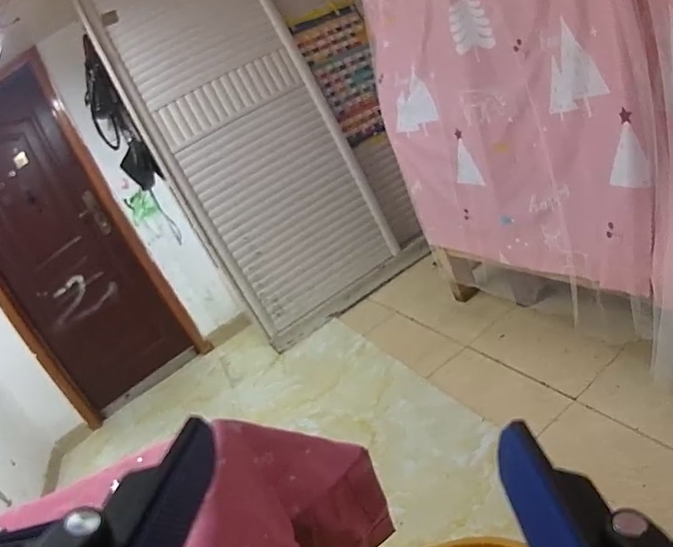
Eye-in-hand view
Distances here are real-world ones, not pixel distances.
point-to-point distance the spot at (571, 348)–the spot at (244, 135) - 4.9 feet
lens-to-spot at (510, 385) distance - 4.2 feet
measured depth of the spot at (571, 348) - 4.2 feet
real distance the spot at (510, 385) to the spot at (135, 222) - 6.6 feet
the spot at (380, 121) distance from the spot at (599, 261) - 4.7 feet
